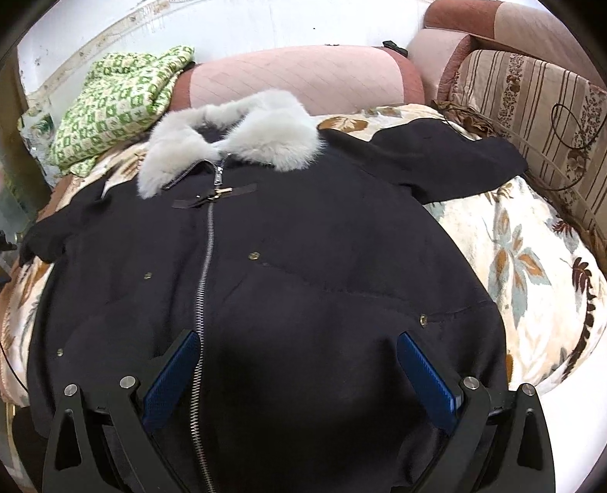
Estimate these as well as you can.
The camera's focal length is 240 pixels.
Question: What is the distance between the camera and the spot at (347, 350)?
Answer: About 13.3 centimetres

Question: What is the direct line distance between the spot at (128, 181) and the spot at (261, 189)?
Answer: About 33.7 centimetres

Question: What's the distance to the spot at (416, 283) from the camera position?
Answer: About 16.5 centimetres

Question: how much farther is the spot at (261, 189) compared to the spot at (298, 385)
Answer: About 18.9 centimetres

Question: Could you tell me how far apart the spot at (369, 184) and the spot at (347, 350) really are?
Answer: About 20.9 centimetres

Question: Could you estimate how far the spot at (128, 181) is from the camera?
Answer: About 39.8 centimetres

